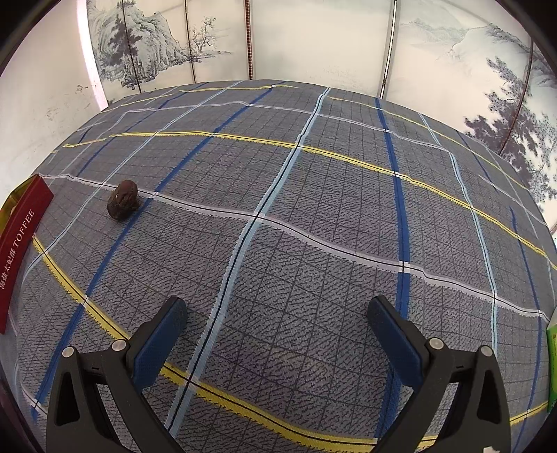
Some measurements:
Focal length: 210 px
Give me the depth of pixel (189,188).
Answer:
17.2 cm
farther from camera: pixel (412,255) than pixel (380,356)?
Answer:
Yes
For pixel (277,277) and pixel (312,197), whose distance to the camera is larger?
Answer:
Pixel (312,197)
